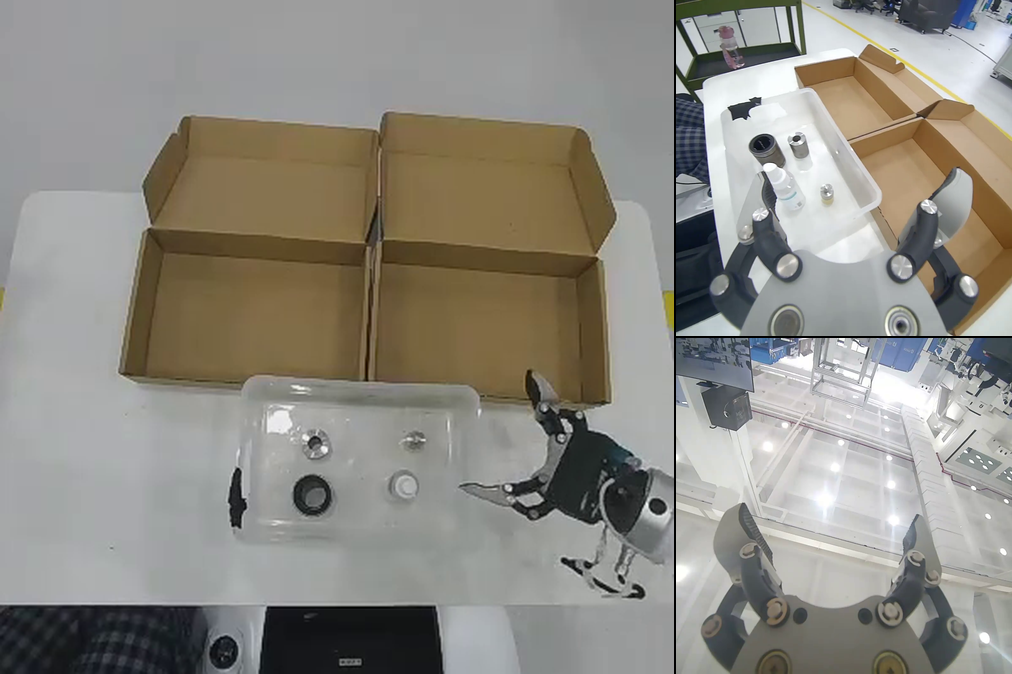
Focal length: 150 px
What's the 3D distance the surface at (x=981, y=171) to the surface at (x=880, y=11)?
A: 488.7 centimetres
B: 337.3 centimetres
Answer: A
Which is more close to camera, the surface at (x=880, y=11) or the surface at (x=959, y=12)?
A: the surface at (x=959, y=12)
B: the surface at (x=880, y=11)
Answer: A
Please report the distance between the lens and the surface at (x=903, y=113).
A: 77.0 centimetres
B: 38.6 centimetres
Answer: B
Of the surface at (x=824, y=139) and the surface at (x=982, y=103), which one is farther from the camera?
A: the surface at (x=982, y=103)
B: the surface at (x=824, y=139)
Answer: A
Can you tell me which is farther away, the surface at (x=981, y=171) or the surface at (x=739, y=54)?
A: the surface at (x=739, y=54)
B: the surface at (x=981, y=171)
Answer: A
How far apart, point to point, are the surface at (x=739, y=54) and the surface at (x=824, y=139)?
A: 160.1 centimetres
B: 96.9 centimetres
Answer: B
